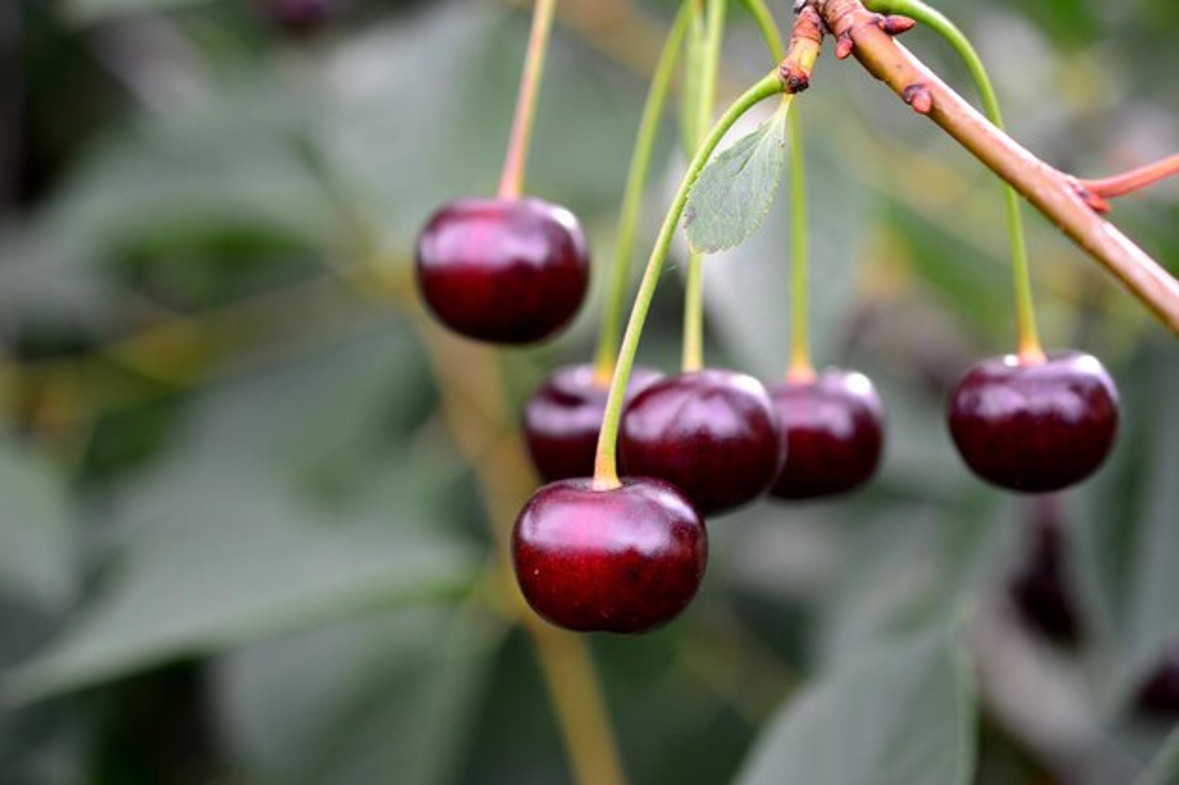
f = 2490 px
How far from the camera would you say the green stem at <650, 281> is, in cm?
25.1 cm.

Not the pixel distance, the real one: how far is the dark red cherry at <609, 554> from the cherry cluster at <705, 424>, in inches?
0.9 in.

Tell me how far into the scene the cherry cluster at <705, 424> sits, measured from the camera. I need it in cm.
26.3 cm.

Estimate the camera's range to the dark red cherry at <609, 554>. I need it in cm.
24.8 cm.

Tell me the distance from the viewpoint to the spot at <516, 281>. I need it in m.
0.284 m.

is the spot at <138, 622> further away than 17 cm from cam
Yes.

